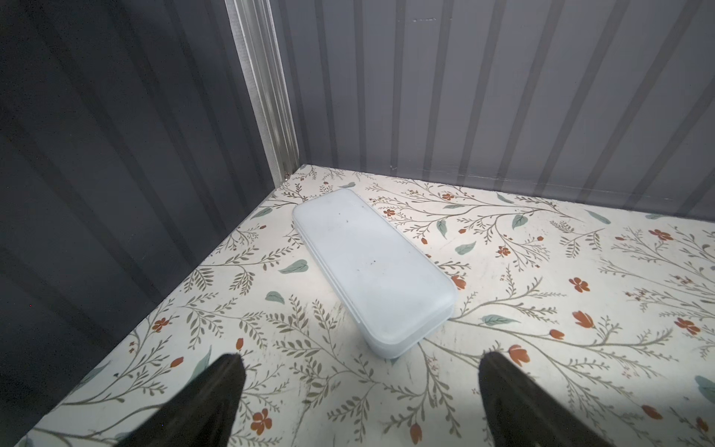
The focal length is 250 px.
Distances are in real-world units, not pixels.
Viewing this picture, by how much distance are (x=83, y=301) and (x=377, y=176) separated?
37.9cm

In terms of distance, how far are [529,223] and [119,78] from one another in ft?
1.549

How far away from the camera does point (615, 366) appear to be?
0.192 m

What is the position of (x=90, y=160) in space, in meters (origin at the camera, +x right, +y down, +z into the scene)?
(-0.247, -0.055, 0.232)

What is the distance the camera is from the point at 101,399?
19.2 centimetres

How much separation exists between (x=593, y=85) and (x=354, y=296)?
0.364 m

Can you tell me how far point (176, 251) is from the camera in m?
0.323

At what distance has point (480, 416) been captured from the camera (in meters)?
0.174

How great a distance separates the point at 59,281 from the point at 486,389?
0.340 m

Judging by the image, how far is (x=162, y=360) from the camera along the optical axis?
0.698 feet

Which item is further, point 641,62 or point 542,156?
point 542,156

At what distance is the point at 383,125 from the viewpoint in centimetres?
41.0

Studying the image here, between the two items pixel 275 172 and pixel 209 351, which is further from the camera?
pixel 275 172

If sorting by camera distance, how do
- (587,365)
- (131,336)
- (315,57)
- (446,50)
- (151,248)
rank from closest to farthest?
1. (587,365)
2. (131,336)
3. (151,248)
4. (446,50)
5. (315,57)

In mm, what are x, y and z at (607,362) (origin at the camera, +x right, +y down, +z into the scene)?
(196, 102, 195)

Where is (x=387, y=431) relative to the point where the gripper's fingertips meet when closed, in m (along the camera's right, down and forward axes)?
(0.021, 0.083, 0.075)

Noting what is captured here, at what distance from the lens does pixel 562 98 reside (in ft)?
1.031

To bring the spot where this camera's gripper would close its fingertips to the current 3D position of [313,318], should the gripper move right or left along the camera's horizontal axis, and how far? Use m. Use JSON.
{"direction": "left", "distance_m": 0.040}

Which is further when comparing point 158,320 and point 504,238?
point 504,238

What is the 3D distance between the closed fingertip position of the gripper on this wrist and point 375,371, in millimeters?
120

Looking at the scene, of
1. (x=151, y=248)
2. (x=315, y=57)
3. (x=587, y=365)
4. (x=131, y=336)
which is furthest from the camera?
(x=315, y=57)

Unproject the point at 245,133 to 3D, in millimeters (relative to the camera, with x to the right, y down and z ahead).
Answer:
(-181, -137, 408)

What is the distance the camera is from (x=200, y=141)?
33.2cm

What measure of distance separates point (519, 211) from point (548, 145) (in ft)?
0.329

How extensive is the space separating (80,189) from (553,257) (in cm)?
47.4

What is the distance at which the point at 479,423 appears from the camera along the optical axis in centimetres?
17.1

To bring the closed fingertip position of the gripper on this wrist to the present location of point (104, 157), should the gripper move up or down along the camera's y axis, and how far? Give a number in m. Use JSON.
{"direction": "up", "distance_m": 0.110}
